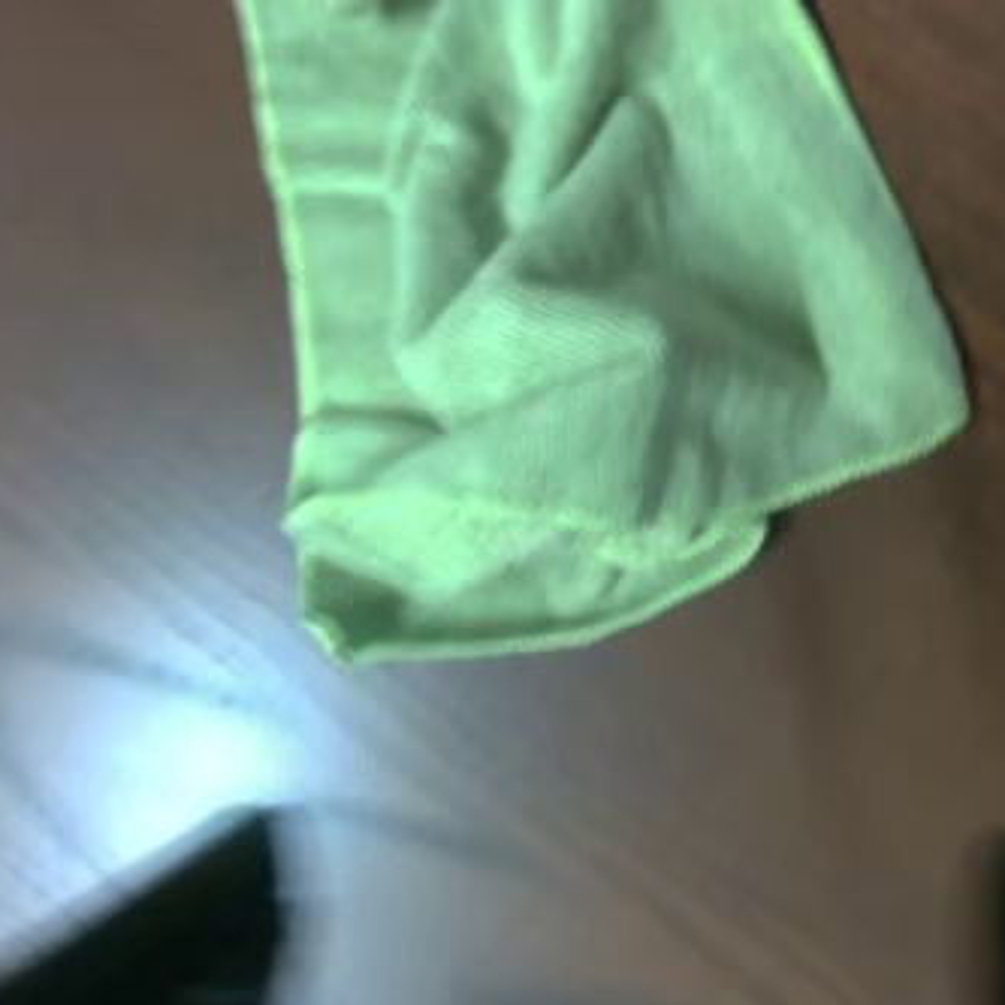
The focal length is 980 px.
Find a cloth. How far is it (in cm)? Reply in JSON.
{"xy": [587, 336], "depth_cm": 28.6}
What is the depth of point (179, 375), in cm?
29.2
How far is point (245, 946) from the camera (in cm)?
7.8
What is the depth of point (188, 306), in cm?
29.2
